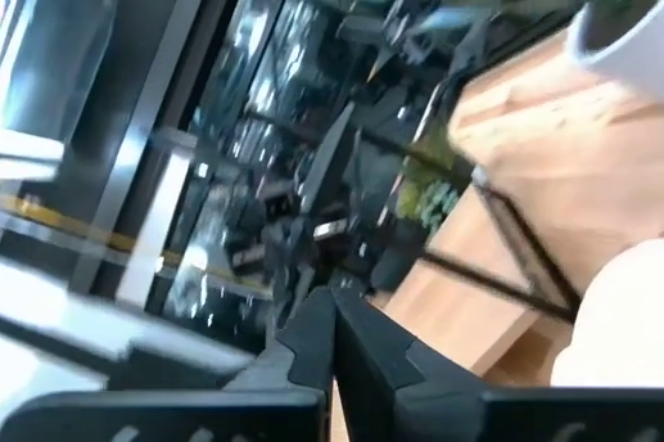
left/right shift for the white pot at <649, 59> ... Right 20.7 cm
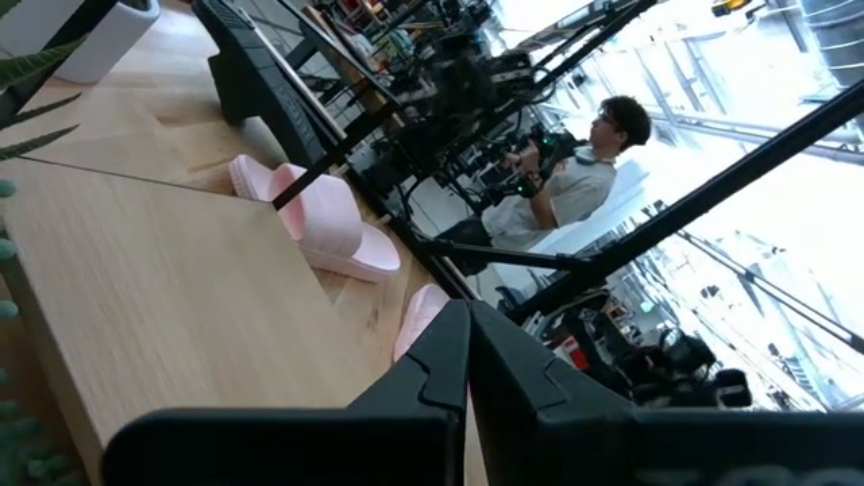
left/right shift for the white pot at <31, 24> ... Left 27.8 cm
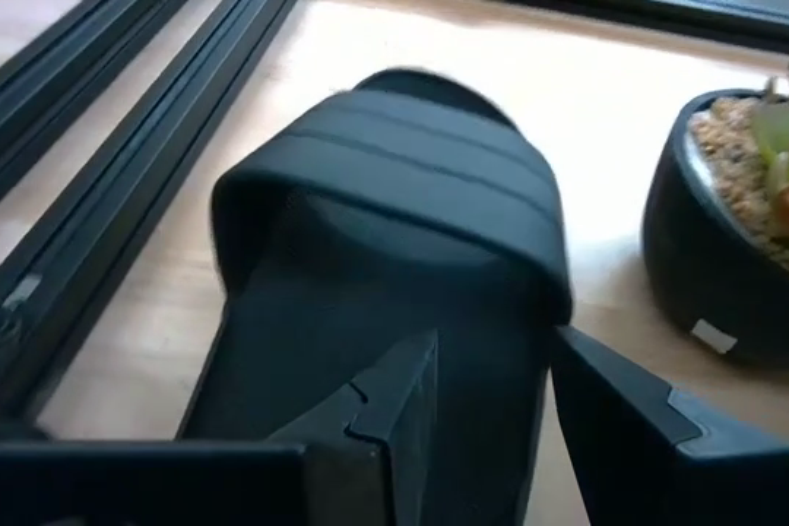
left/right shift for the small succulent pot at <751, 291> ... Right 7.1 cm
